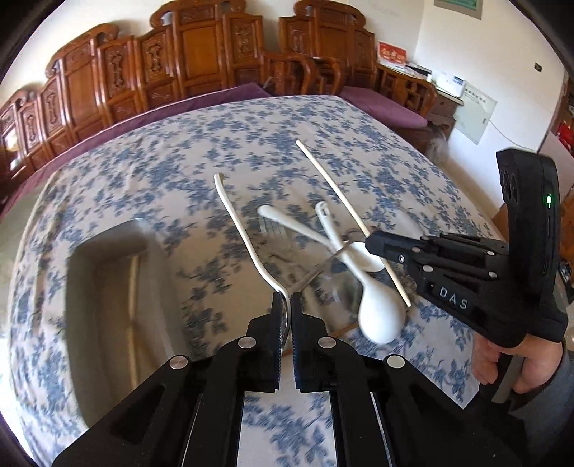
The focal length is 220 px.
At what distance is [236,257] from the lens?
0.790ft

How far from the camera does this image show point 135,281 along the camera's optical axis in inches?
8.25

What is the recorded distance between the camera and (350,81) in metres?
1.132

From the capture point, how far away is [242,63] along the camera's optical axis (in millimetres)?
883

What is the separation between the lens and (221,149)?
0.369 meters

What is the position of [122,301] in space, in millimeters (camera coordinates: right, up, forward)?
(-187, -65, 193)

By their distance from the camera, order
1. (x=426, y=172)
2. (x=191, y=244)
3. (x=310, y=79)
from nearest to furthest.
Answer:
1. (x=191, y=244)
2. (x=426, y=172)
3. (x=310, y=79)

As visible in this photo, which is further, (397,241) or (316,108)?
(316,108)

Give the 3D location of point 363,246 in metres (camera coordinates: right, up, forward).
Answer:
(0.087, -0.003, 0.241)

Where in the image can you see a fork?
(244,237)

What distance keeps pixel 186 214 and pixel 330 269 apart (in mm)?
196

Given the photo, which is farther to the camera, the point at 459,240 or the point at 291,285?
the point at 291,285

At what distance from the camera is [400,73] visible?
964mm

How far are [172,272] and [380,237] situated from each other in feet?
0.706

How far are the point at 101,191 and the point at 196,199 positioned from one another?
0.227 meters

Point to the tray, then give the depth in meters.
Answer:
(118, 305), 0.190 meters

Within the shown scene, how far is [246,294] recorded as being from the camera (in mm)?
216

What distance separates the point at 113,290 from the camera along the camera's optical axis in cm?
19.8

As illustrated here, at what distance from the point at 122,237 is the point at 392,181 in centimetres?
41.2
